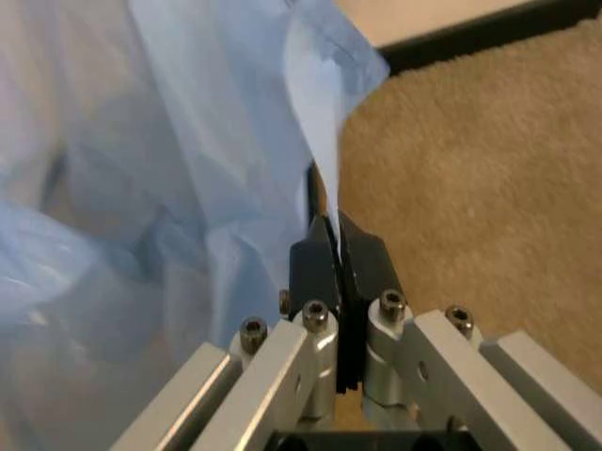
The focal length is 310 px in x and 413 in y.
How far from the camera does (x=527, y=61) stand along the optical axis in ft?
1.561

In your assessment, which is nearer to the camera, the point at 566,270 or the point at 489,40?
the point at 566,270

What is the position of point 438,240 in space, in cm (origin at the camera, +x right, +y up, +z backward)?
(19.1, -1.2, -41.8)

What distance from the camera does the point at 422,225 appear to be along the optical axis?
1.416ft

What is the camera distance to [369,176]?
47.9 cm

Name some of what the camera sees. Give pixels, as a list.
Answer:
- garbage bag (188, 141)

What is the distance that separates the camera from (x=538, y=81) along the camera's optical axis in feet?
1.516

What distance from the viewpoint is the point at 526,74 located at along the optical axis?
469 mm

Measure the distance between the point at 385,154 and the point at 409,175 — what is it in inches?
1.83

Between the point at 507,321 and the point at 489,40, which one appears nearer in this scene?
the point at 507,321

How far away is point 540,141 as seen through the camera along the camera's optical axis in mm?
432

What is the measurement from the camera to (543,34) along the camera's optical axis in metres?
0.483

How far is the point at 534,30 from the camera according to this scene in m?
0.478

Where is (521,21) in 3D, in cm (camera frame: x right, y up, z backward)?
(34.4, 24.1, -46.7)

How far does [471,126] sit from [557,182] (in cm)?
12.4

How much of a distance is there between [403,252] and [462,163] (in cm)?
14.0

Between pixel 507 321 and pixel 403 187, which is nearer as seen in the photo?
pixel 507 321

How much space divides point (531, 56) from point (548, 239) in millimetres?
238
